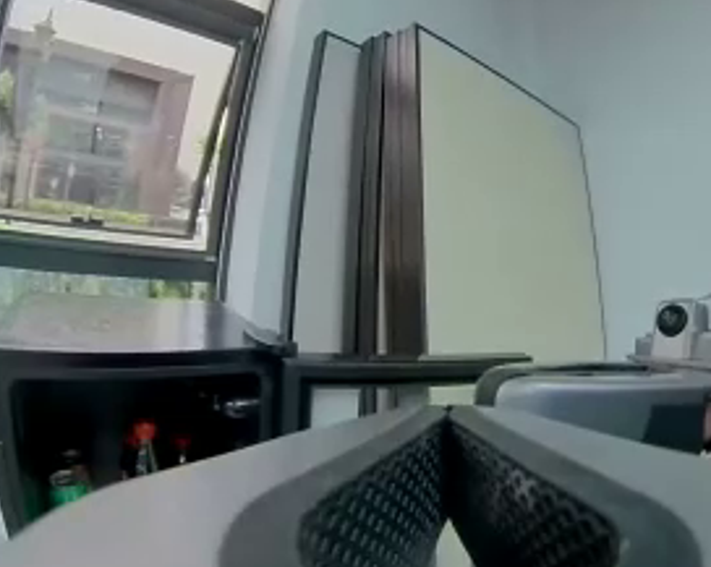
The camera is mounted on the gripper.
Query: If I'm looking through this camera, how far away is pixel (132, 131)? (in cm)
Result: 122.0 centimeters.
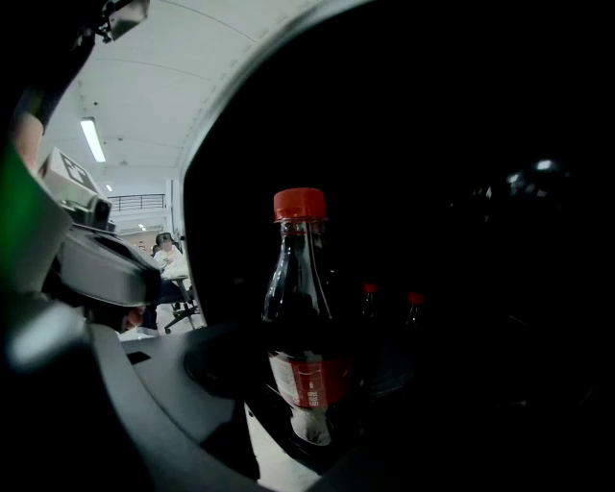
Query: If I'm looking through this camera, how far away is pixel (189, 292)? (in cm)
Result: 127.7 centimeters.
